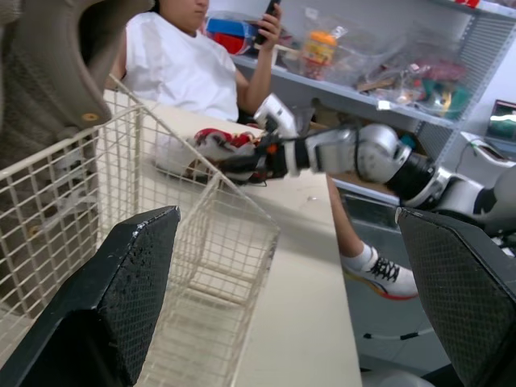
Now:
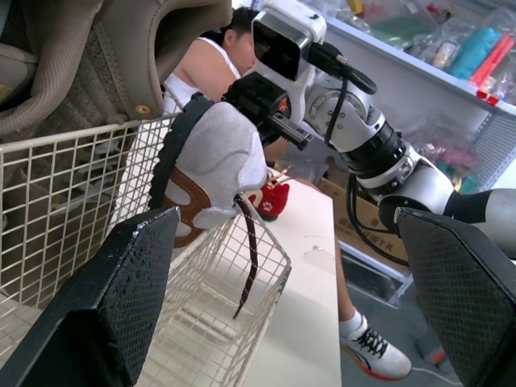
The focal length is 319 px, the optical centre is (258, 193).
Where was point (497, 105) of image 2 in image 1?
[477, 6]
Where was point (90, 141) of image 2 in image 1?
[46, 163]
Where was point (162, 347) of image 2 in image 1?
[176, 326]
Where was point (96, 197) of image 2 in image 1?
[72, 210]
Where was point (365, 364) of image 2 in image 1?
[381, 289]
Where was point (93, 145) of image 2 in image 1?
[49, 166]
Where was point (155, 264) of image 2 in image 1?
on the gripper
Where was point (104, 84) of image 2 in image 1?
[40, 103]
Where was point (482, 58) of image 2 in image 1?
out of view
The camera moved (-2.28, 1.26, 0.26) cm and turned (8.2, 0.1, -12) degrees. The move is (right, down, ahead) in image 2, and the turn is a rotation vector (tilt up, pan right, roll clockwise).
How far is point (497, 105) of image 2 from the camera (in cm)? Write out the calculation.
In image 1: (477, 6)
Lens distortion: small
Corrected for the turn = (477, 6) rotated by (-8.2, -0.1, 12) degrees = (491, 108)
Parallax in x = 491 - 497 = -6 px, too small to triangulate
Depth ≈ 130.5 cm
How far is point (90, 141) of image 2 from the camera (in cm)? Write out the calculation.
In image 1: (46, 163)
Lens distortion: small
Corrected for the turn = (46, 163) rotated by (-8.2, -0.1, 12) degrees = (54, 165)
Parallax in x = 54 - 90 = -36 px
Pixels from centre = 54 - 258 = -204 px
Depth = (focal length × move right - pixels from centre × move ahead) / parallax = (319 × (-2.28) - (-204) × 0.26) / (-36) = (-727.32 - (-53.04)) / (-36) = -674.28 / (-36) = 18.7 cm
